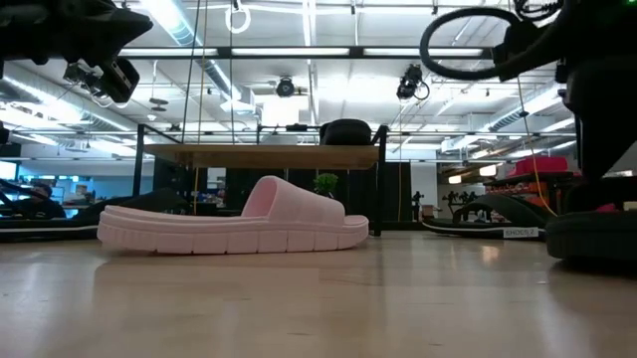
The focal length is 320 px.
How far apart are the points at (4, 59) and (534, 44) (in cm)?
56.3
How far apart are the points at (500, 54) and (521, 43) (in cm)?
1.8
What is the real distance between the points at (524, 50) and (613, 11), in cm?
5.6
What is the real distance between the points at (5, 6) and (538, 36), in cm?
52.9
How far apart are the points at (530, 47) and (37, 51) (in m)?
0.495
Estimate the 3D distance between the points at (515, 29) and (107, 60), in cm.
42.2
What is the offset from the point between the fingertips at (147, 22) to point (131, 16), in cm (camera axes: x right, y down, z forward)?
-1.3, -0.3, -0.7
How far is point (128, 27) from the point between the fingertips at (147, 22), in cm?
2.0
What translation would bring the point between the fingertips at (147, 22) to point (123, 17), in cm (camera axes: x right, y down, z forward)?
-2.0, 0.0, -1.0
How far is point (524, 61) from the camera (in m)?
0.249
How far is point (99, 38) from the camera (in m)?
0.370
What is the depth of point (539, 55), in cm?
24.3
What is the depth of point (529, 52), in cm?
24.6
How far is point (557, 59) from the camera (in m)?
0.253
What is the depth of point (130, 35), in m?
0.360
